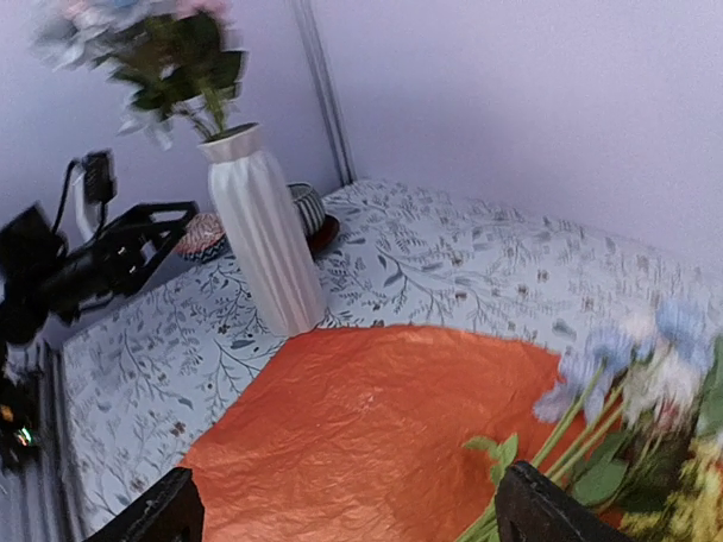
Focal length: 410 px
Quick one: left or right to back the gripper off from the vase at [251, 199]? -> Right.
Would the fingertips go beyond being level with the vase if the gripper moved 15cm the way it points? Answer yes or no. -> No.
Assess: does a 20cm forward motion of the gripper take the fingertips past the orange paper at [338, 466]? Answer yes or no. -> Yes.
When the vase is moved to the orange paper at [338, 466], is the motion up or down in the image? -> Down.
